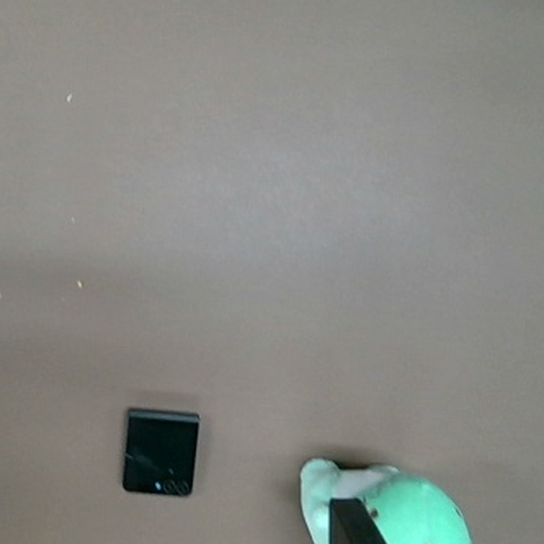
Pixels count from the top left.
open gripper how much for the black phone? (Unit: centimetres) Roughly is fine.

Around 7 centimetres, I'd say.

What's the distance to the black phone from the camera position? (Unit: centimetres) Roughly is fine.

It's roughly 63 centimetres from the lens.

